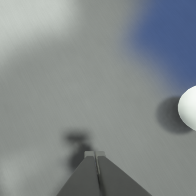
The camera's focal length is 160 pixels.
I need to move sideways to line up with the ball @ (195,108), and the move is 10.7 centimeters right.
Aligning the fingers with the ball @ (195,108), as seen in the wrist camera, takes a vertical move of 3.8 centimeters up.
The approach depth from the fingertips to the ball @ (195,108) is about 3.4 centimeters.
